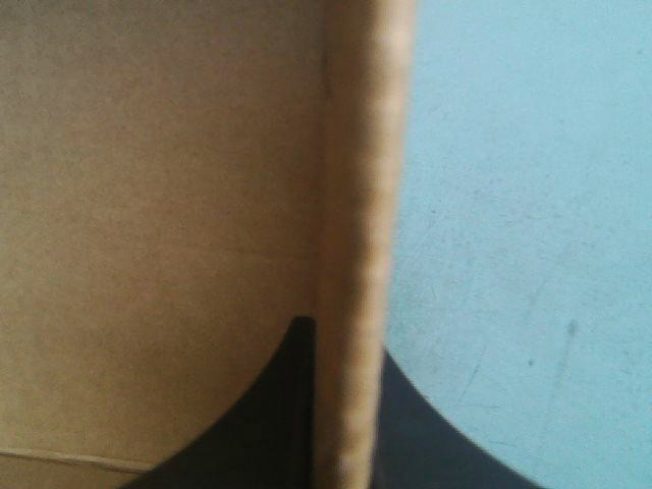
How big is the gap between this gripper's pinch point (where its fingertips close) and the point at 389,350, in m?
0.213

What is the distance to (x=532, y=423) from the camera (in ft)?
1.073

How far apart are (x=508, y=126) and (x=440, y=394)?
0.626 ft

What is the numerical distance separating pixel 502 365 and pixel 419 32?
240 millimetres

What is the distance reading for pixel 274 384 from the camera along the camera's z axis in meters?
0.087

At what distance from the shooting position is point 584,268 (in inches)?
13.63

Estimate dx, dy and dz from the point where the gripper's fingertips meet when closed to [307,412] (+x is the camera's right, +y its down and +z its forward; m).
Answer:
(-0.004, -0.001, -0.041)

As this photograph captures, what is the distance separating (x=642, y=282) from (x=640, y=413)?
8.6 centimetres

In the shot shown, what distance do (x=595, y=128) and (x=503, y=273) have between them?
0.127 m

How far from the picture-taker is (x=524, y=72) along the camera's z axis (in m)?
0.368

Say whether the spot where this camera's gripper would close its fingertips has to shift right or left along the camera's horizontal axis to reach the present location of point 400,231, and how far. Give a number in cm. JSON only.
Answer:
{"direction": "right", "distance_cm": 5.0}

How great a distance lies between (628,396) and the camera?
334mm

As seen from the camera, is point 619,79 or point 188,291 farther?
point 619,79

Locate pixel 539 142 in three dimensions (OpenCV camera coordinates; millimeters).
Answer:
(152, -56, 360)

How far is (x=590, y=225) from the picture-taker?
1.153 ft

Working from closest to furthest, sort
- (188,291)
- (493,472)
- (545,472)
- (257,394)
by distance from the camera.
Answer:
(493,472) < (257,394) < (188,291) < (545,472)

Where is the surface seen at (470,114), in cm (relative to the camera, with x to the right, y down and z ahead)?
(10.3, -7.6, 36.0)

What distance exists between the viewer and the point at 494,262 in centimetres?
34.3

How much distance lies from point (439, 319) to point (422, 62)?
182mm

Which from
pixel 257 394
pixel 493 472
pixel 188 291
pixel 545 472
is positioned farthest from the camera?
pixel 545 472

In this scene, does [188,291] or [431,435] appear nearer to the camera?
[431,435]

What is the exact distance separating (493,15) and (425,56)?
61 mm

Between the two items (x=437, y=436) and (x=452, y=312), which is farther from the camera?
(x=452, y=312)

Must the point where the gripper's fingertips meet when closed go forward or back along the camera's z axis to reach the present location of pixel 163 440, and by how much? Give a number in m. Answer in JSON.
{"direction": "forward", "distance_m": 0.039}

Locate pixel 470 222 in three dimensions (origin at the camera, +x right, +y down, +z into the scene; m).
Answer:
(0.100, 0.001, 0.347)

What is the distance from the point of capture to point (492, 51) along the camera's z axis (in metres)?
0.369

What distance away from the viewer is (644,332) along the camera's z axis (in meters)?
0.341
